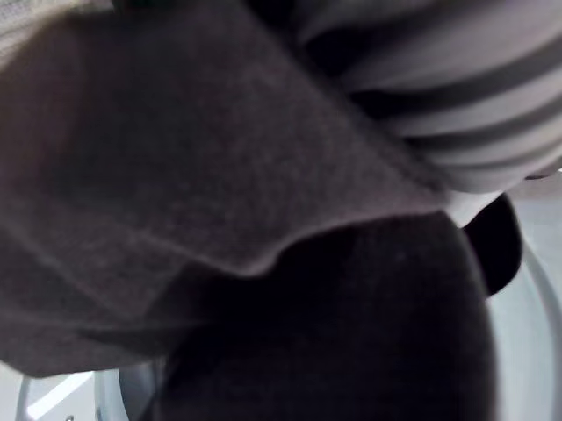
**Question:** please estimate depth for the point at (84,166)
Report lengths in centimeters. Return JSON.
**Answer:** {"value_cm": 4.8}

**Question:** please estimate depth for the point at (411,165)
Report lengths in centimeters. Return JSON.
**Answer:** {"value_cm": 6.2}

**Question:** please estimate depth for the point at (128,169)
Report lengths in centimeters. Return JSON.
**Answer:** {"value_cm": 4.9}

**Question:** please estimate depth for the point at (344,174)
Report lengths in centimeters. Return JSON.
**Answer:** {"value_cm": 5.5}

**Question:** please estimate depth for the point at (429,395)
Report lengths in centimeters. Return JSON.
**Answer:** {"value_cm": 4.8}

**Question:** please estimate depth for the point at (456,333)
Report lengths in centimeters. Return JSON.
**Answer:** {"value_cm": 5.2}

